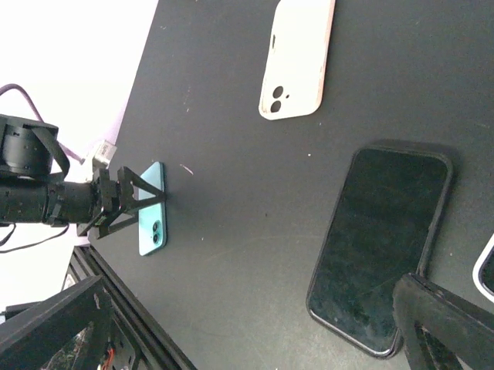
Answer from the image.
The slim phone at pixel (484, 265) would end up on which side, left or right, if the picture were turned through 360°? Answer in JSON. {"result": "right"}
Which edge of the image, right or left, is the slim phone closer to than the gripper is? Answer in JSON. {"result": "right"}
